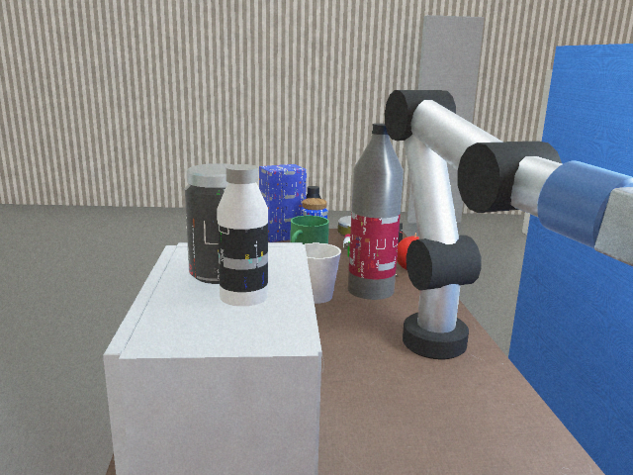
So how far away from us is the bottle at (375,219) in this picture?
37.4 inches
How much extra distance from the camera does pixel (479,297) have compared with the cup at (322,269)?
64.8 inches
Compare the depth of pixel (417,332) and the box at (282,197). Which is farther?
the box at (282,197)
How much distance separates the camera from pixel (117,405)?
18.0 inches
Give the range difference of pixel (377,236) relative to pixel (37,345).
-43.4 inches
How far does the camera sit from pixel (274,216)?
50.1 inches
